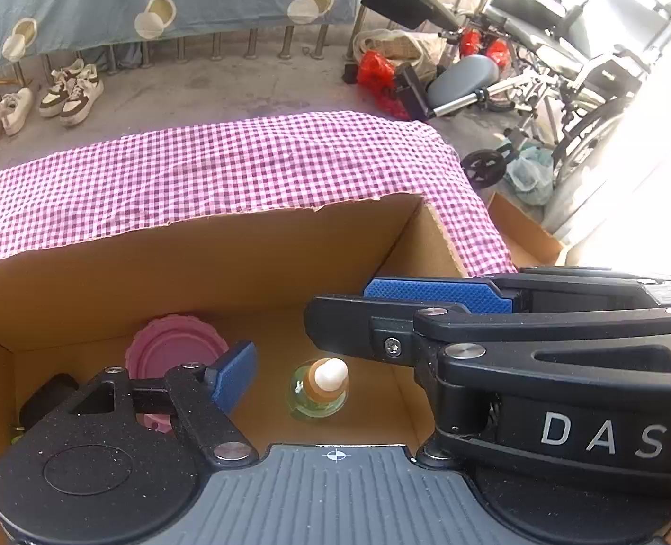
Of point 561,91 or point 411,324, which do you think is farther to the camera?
point 561,91

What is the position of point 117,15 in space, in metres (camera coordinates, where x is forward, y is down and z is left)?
(0.790, -0.862, 0.743)

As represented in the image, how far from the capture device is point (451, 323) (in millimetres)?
81

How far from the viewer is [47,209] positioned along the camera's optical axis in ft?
0.800

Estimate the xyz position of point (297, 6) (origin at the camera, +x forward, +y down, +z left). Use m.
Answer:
(1.017, -0.958, 0.139)

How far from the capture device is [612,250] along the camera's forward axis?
2.644 ft

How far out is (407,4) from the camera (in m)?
0.718

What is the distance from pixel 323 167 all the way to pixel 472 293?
24.4 centimetres

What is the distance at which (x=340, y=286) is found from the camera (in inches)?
9.48

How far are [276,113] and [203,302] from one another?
39.49 inches

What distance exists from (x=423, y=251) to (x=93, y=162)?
31.8 centimetres

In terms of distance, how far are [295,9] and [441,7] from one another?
1.910ft

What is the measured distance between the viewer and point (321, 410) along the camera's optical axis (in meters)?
0.171

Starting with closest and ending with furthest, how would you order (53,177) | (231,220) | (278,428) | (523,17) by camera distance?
1. (231,220)
2. (278,428)
3. (53,177)
4. (523,17)

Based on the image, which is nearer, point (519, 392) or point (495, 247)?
point (519, 392)

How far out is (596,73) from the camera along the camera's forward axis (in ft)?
2.183

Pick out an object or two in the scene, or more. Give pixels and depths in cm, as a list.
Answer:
- checked cloth (195,175): 29.6 cm
- cardboard box (223,261): 17.5 cm
- baby bottle (320,391): 15.4 cm
- pink dish (174,346): 20.4 cm

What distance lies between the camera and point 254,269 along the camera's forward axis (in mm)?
191
